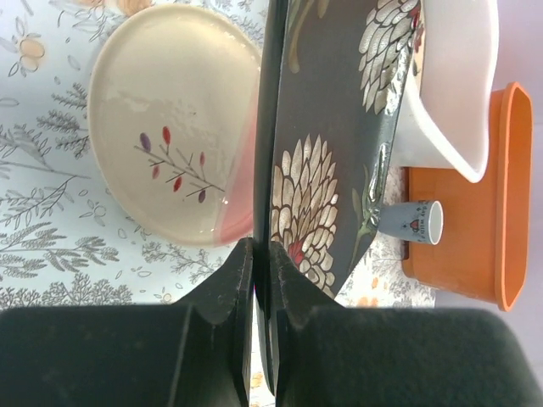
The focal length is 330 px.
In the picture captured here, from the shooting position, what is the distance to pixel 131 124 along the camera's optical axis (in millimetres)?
251

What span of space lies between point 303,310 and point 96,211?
0.216m

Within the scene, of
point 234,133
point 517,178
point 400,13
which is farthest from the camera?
point 517,178

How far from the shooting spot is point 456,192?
54.9 cm

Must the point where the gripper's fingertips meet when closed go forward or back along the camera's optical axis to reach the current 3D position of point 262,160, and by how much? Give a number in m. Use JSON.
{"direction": "back", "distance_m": 0.028}

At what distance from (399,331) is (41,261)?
0.249m

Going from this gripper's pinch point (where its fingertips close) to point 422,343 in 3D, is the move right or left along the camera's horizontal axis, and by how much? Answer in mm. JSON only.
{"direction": "right", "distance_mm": 16}

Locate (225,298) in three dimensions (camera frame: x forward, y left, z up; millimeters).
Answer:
(81, 10, -23)

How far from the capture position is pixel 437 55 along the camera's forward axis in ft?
1.780

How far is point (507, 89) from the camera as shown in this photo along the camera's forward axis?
0.505 meters

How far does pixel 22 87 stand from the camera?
208 millimetres

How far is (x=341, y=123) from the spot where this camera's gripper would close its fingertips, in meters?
0.085

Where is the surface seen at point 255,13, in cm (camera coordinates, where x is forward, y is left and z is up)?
(34.6, 0.9, 20.2)

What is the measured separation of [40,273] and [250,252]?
0.174 m

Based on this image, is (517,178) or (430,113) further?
(517,178)

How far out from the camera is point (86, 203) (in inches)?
9.36

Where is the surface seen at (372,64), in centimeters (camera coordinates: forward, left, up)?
(19.1, -6.3, 8.2)

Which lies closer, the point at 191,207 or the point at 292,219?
the point at 292,219

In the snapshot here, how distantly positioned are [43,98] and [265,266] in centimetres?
19.6

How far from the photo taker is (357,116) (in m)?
0.197

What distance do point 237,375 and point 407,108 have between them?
10.93 inches

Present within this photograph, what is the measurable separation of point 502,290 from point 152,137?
554 millimetres

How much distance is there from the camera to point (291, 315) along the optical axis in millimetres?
66

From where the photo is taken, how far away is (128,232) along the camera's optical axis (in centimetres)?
26.1

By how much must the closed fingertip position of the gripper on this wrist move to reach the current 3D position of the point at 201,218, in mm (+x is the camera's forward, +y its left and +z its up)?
(152, 56, 7)

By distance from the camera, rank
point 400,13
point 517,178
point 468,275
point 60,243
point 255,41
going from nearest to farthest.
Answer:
point 400,13 < point 60,243 < point 255,41 < point 468,275 < point 517,178

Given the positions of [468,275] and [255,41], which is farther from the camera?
[468,275]
